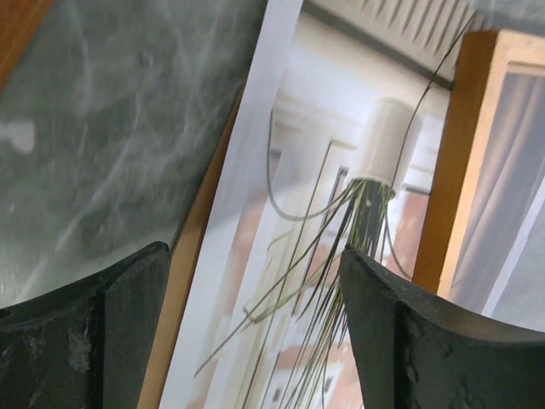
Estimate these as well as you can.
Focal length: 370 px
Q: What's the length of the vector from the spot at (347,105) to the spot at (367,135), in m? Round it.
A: approx 0.02 m
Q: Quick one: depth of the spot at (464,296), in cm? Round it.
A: The depth is 31 cm.
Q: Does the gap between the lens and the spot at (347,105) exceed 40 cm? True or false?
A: false
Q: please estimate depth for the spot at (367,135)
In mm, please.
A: Estimated at 202 mm.
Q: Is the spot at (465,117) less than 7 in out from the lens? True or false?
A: false
